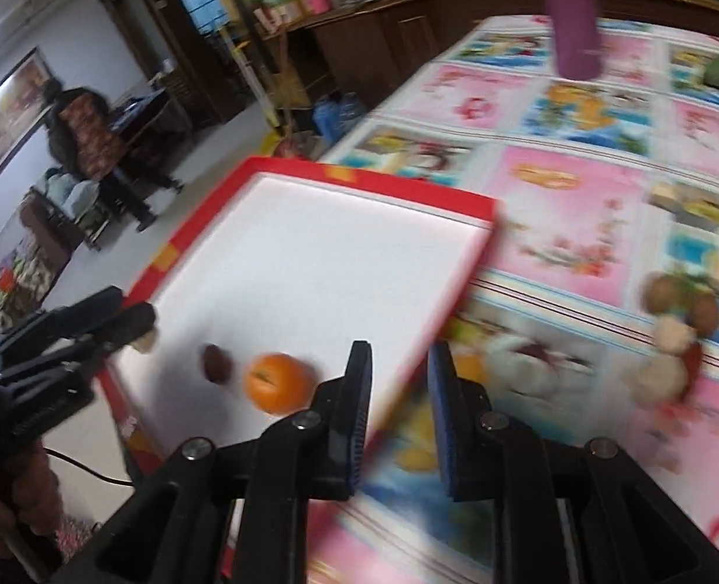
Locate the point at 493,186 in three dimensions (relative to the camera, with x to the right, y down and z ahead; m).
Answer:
(0.101, -0.080, 0.251)

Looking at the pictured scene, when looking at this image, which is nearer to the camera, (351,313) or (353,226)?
(351,313)

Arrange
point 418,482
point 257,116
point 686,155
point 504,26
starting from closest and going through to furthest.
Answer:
point 418,482 → point 686,155 → point 504,26 → point 257,116

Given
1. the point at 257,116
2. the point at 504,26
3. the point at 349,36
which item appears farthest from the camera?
the point at 257,116

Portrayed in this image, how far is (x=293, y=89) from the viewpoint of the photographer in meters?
1.896

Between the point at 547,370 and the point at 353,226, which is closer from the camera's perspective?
the point at 547,370

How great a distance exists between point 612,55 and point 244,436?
1.827 ft

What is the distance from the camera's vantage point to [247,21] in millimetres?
1627

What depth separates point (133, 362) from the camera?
0.276 meters

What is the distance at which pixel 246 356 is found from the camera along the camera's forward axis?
232mm

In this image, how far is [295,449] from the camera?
0.237 feet

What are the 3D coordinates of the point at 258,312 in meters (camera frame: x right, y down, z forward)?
(-0.072, 0.015, 0.250)

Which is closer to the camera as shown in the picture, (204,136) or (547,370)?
(547,370)

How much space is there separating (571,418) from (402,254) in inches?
5.78

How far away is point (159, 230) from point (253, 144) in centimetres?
97.2

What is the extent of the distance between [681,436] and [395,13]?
153.1 centimetres

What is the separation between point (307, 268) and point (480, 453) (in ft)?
0.669

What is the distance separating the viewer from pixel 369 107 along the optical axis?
1.593 m

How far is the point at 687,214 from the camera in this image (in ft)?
0.536

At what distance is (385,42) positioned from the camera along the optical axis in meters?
1.201

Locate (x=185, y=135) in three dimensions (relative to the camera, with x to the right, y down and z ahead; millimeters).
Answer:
(-2089, -1757, 3567)

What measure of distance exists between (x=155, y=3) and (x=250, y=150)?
2.031 meters

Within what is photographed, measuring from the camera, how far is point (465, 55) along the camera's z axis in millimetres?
398
